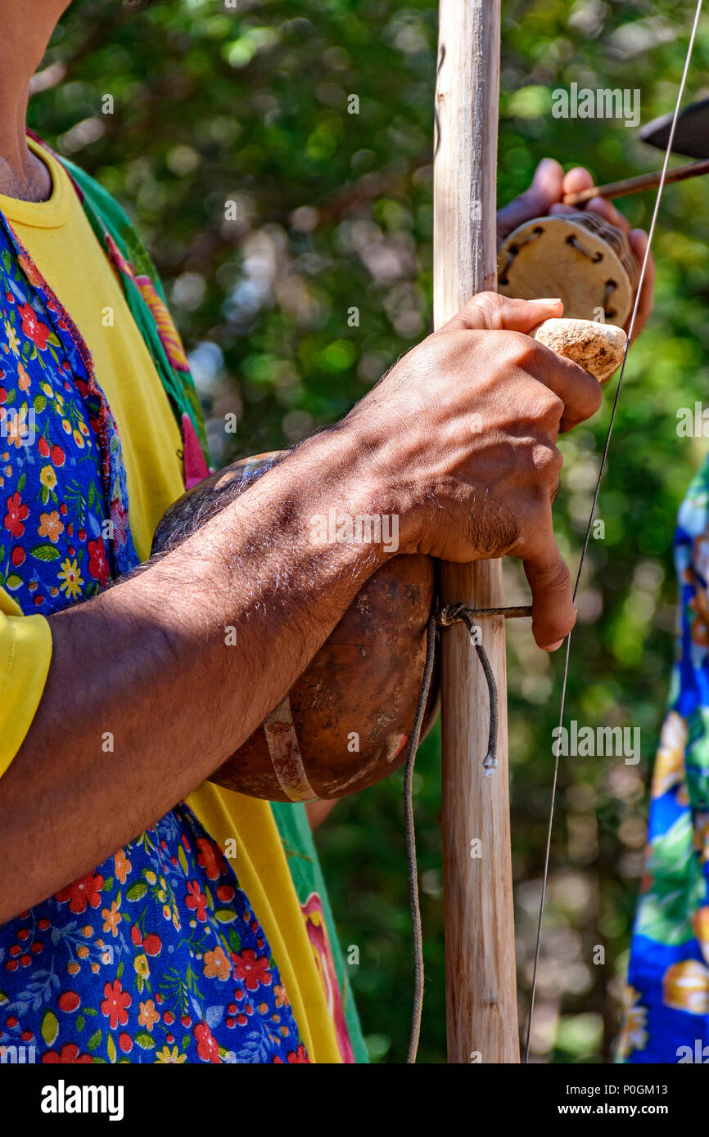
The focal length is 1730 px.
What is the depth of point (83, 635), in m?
0.641
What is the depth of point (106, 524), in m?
0.756
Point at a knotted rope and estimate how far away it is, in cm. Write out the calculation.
Pixel: (411, 758)
Endpoints: (408, 1062), (469, 608)
Apparent size = sqrt((469 - 408)^2 + (1062 - 608)^2) = 458 px
Physical size ≈ 20.0 cm
Distance = focal length * physical size / apparent size = 1730 * 20.0 / 458 = 75.5 cm
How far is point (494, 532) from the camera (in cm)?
71.8
